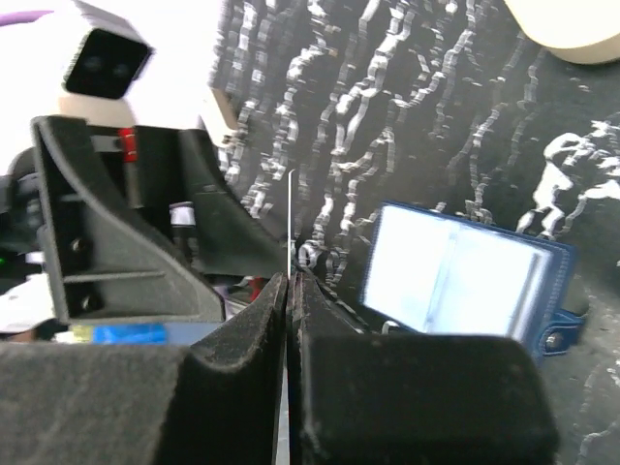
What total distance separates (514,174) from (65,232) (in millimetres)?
276

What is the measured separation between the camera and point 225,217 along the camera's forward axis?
0.255 meters

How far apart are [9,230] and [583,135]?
0.369 m

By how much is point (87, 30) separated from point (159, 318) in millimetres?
150

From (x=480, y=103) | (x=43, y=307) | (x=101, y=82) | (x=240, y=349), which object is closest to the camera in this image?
(x=240, y=349)

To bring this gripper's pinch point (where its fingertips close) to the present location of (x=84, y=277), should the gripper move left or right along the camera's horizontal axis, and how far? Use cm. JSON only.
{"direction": "left", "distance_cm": 10.0}

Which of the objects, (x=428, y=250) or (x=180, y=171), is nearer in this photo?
(x=180, y=171)

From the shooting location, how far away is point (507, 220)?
0.885 feet

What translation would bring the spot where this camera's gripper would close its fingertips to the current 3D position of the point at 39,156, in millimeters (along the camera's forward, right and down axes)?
(19, -113, -52)

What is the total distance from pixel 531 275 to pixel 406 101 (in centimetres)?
18.1

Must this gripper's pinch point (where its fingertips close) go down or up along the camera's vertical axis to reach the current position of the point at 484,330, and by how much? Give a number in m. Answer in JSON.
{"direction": "down", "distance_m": 0.049}

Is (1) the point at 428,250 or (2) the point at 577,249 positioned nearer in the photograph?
(2) the point at 577,249

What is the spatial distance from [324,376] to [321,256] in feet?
1.257

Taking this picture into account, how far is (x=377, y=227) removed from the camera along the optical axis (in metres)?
0.353

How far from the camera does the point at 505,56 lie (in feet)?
0.886

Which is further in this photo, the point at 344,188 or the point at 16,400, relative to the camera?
the point at 344,188

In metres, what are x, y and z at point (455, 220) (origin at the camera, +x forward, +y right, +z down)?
(0.296, 0.113, -0.012)

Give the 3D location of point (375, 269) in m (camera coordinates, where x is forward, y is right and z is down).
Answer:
(0.350, 0.059, 0.031)

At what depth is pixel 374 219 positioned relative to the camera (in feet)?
1.198

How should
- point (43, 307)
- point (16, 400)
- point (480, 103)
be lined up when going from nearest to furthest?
point (16, 400) < point (480, 103) < point (43, 307)

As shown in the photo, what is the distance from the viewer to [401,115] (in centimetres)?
34.0

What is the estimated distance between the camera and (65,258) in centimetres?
17.9

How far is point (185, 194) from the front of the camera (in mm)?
262

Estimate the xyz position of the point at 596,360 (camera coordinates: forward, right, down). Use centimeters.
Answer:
(22.9, 17.4, 7.6)

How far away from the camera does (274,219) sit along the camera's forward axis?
49.6cm

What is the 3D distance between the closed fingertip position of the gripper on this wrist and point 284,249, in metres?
0.094

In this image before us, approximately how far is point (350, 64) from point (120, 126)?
9.72 inches
